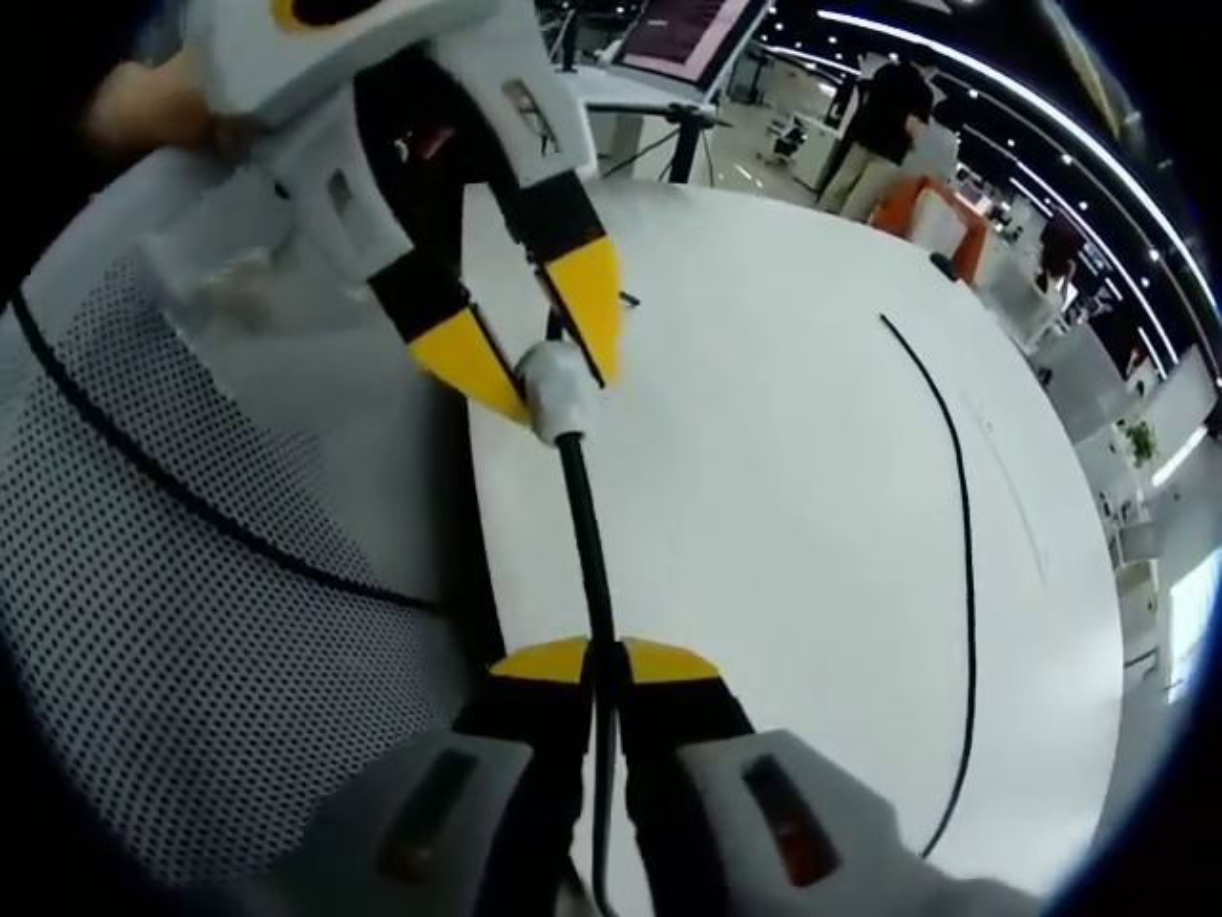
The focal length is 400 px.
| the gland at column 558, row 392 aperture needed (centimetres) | 2.0 |
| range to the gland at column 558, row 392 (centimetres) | 10.8 |
